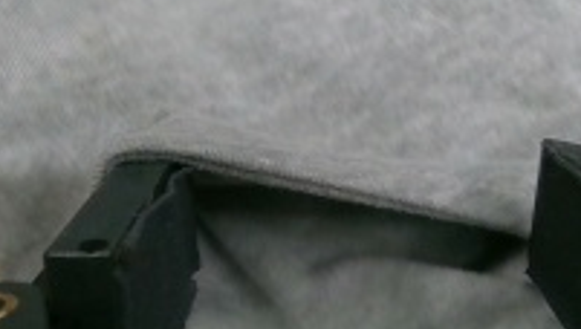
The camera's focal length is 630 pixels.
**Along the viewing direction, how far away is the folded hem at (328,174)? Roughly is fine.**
~0.11 m

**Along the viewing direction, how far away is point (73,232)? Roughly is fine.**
~0.07 m

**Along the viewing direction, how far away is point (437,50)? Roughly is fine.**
~0.15 m

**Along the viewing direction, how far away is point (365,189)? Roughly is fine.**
~0.11 m

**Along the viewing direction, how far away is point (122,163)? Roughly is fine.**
~0.09 m

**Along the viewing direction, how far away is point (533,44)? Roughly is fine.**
~0.16 m

